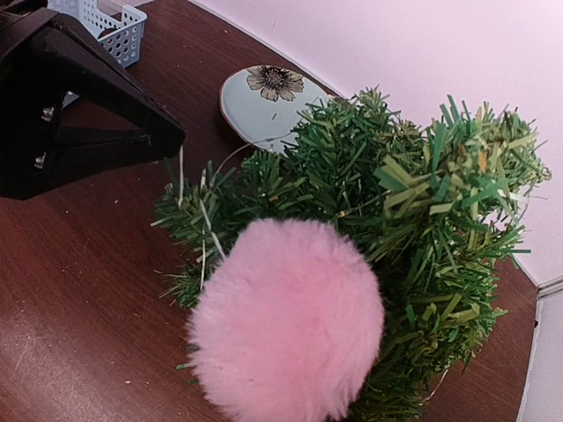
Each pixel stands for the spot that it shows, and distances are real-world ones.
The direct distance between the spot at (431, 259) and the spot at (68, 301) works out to 31.6 cm.
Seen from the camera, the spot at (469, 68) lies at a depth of 38.8 cm.
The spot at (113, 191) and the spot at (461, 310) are 34.5 cm apart.
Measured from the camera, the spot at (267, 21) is 52.7 cm away.
